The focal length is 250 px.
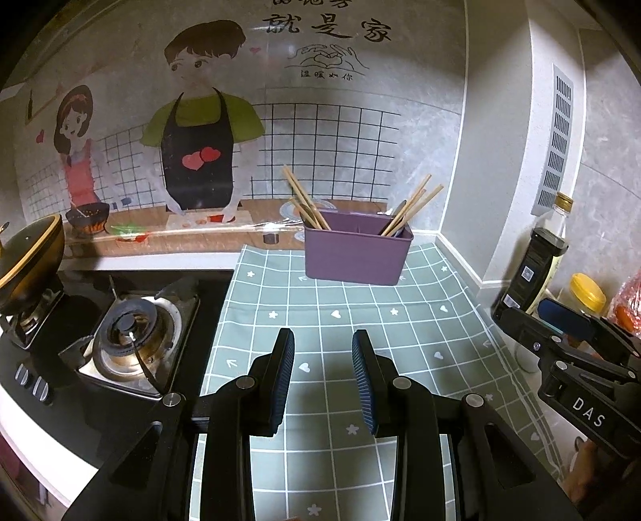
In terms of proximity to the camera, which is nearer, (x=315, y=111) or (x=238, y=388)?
(x=238, y=388)

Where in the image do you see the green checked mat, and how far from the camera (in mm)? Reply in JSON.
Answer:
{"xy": [341, 321], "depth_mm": 376}

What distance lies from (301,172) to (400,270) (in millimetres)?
262

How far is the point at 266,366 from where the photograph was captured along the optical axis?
9.0 cm

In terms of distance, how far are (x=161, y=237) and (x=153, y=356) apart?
317mm

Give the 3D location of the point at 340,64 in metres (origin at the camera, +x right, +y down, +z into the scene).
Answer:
(0.033, -0.369, 0.326)

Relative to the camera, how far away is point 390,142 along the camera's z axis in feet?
1.383

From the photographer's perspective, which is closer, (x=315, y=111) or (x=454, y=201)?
(x=315, y=111)

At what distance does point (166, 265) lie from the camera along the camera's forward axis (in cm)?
46.6

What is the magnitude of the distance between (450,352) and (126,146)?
29.00 inches

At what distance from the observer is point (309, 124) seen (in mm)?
394

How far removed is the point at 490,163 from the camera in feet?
1.102

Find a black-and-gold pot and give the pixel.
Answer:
(32, 257)

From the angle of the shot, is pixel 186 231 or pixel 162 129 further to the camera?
pixel 186 231

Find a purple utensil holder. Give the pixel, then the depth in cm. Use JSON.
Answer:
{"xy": [357, 251], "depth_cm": 41.6}

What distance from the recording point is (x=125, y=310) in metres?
0.304

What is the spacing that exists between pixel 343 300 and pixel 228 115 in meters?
0.400

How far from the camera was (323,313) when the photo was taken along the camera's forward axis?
1.275 ft

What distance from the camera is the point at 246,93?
34.6 centimetres

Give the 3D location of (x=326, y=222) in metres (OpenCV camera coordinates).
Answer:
(0.009, -0.090, 0.452)

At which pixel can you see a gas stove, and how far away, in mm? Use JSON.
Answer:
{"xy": [132, 333], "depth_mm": 277}
